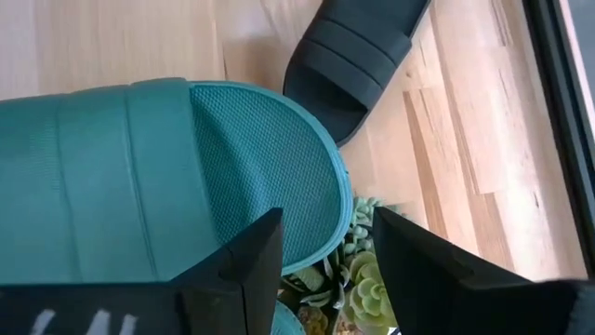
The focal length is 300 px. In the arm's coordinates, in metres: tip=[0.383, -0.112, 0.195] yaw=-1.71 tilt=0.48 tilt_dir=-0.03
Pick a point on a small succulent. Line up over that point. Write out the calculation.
Small succulent: pixel (358, 278)
Spot straight below the gripper: (330, 217)
Error right in the image ~ 0.023 m
Error up in the image ~ -0.050 m
Image right, in the arm's axes = (cos(yaw), sin(yaw)) = (cos(-1.71), sin(-1.71)) = (-0.139, -0.990)
Image up, in the arm's axes = (-sin(yaw), cos(yaw)) = (0.990, -0.139)
Move = error right * image right + error up * image up = 0.023 * (-0.139, -0.990) + (-0.050) * (0.990, -0.139) = (-0.053, -0.016) m
Goal = tip + move = (0.383, -0.112) + (-0.053, -0.016) = (0.330, -0.128) m
Length of the move = sqrt((-0.053)**2 + (-0.016)**2) = 0.055 m
Lined up already (within 0.02 m)? 0.055 >= 0.02, so no
